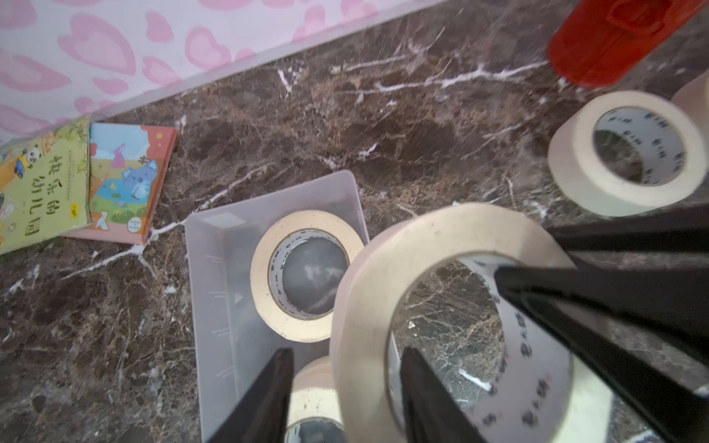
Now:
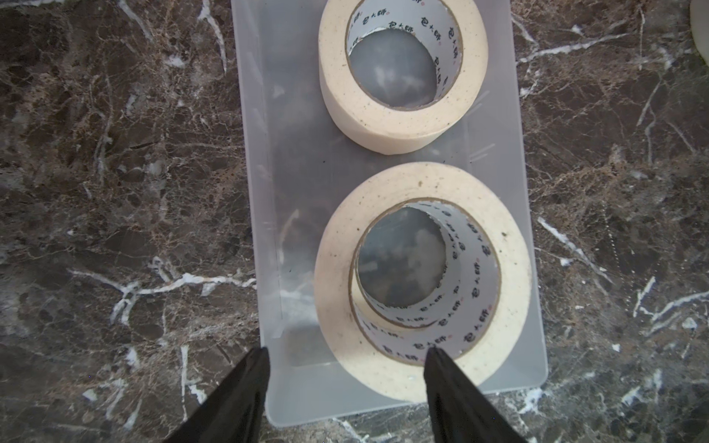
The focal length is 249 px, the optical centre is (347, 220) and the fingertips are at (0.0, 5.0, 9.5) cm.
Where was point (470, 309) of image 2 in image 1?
out of view
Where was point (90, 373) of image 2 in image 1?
out of view
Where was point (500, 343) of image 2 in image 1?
out of view
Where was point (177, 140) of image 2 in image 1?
[170, 347]
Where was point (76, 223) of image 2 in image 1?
[101, 425]
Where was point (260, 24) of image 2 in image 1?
[224, 251]
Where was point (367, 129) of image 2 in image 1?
[287, 338]
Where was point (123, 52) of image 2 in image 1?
[139, 289]
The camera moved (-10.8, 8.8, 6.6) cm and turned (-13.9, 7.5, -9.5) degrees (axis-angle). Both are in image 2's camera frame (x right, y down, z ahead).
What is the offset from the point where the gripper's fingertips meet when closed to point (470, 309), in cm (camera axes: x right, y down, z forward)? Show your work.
In image 1: out of view, so can't triangulate
Depth by eye ~ 14.5 cm
Right of the camera ~ 7.2 cm
Down from the camera ~ 4.9 cm
Offset = (right, down, depth) - fingertips = (7.2, 4.9, 14.5) - (0.0, 5.0, 9.5) = (7.2, -0.1, 5.0) cm
Between the fingers? no
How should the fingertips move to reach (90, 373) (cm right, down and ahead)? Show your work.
In image 1: out of view, so can't triangulate
Depth by eye ~ 18.8 cm
Right of the camera ~ -19.4 cm
Down from the camera ~ 10.9 cm
Offset = (right, down, depth) - fingertips = (-19.4, 10.9, 18.8) - (0.0, 5.0, 9.5) = (-19.4, 5.9, 9.3) cm
Between the fingers? no
